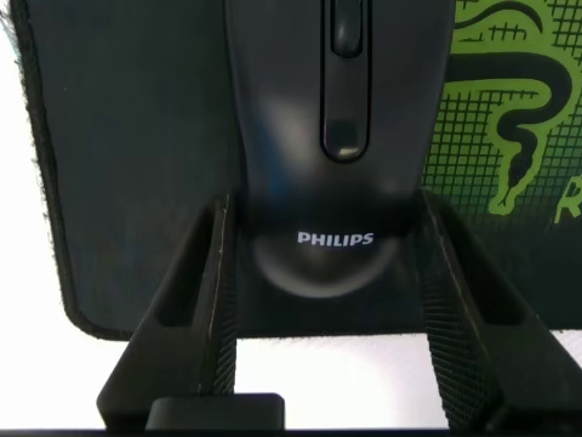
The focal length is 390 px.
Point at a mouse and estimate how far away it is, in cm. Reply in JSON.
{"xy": [338, 61], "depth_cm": 8.7}
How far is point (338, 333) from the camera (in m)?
0.160
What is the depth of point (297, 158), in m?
0.097
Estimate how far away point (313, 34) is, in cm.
8.5
